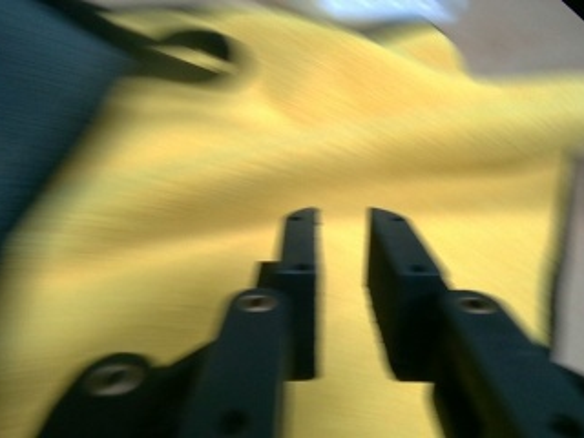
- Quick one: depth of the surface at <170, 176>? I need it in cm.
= 17.3
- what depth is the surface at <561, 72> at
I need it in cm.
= 36.6
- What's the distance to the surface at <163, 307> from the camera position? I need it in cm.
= 15.8
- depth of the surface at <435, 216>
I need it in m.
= 0.216
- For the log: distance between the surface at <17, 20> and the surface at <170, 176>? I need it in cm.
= 9.5
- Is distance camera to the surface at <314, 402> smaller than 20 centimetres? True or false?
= True
